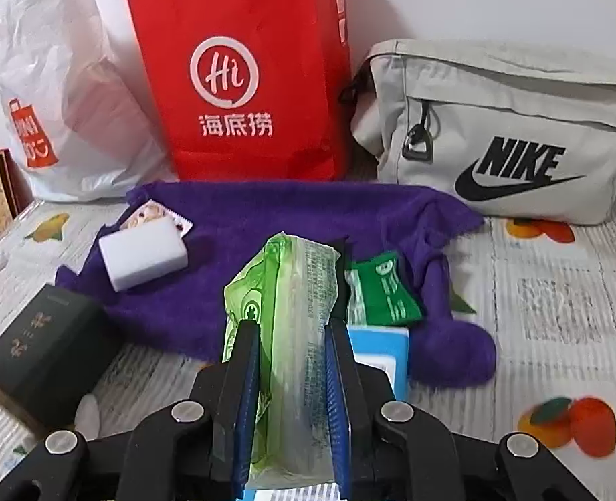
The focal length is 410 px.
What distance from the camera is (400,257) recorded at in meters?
0.37

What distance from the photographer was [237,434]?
2.92 inches

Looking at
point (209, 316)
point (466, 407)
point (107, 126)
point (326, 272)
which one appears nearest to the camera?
point (326, 272)

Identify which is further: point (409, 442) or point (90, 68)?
point (90, 68)

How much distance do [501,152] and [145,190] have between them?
0.41 meters

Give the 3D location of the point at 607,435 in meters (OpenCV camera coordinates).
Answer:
(0.222, 0.140, 0.223)

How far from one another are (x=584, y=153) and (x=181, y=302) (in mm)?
434

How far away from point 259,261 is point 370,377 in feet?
0.17

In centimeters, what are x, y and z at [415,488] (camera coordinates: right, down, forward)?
(1.8, 3.9, 5.8)

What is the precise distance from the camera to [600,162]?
349 mm

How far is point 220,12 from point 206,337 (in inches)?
12.83

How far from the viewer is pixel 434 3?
0.43 metres

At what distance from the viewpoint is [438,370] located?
27.9 centimetres

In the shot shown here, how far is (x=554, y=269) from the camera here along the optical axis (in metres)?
0.36

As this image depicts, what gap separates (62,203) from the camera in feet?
1.80

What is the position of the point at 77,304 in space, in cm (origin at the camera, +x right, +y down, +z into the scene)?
(-18.8, 4.6, 30.0)

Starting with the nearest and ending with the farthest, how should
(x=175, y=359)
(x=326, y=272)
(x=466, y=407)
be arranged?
1. (x=326, y=272)
2. (x=466, y=407)
3. (x=175, y=359)

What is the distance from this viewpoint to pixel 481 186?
0.40 metres

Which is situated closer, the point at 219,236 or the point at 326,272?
the point at 326,272

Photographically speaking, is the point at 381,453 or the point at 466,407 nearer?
the point at 381,453

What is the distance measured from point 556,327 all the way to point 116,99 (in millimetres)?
560

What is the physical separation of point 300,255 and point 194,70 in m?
0.39

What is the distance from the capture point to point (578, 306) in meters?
0.32
